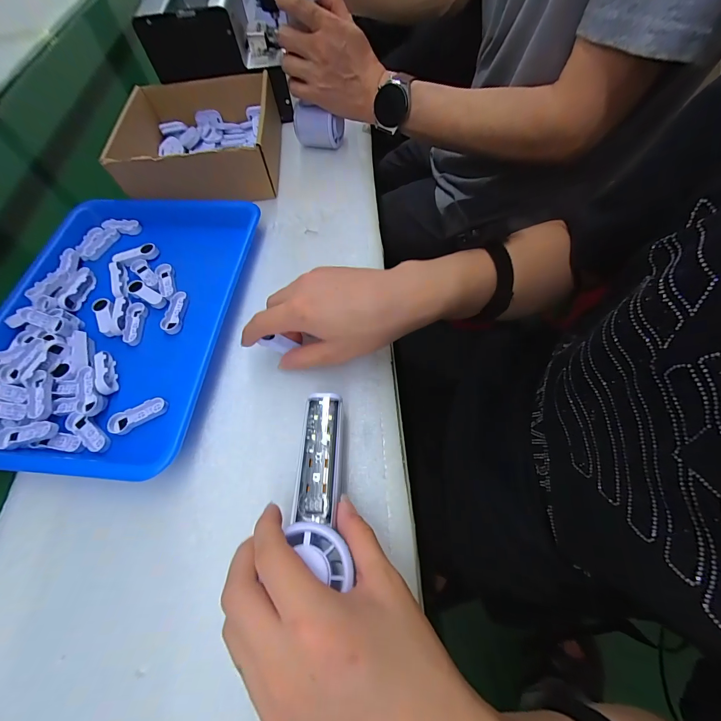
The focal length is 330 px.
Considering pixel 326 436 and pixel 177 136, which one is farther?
pixel 177 136

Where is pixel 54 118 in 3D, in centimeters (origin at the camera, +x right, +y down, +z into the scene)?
(-80.5, -63.6, 85.8)

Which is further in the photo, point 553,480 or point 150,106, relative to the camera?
point 150,106

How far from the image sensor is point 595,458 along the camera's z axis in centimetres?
28.0

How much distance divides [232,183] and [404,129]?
0.765ft

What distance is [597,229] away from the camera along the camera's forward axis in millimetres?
282

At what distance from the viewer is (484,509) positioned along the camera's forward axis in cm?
34.3

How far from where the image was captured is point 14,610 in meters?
0.248

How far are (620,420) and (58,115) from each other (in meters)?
1.359

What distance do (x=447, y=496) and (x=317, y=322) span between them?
0.808 ft

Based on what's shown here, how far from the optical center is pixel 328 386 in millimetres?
309

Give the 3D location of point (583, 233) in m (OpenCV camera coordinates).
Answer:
(0.202, -0.114, 0.295)

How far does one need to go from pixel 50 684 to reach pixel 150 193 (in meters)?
0.492

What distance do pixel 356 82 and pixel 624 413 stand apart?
466 millimetres

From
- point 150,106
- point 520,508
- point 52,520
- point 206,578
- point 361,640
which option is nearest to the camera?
point 361,640

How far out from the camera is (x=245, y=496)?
0.269 metres

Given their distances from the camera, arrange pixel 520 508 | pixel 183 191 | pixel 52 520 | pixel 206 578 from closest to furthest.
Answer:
pixel 206 578
pixel 52 520
pixel 520 508
pixel 183 191

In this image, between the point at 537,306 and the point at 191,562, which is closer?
the point at 191,562

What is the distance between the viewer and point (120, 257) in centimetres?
39.2

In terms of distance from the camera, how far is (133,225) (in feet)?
1.420

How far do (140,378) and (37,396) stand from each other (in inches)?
3.35

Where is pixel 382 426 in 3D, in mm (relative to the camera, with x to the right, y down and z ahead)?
(20, 58, 287)

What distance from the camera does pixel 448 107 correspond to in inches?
15.17
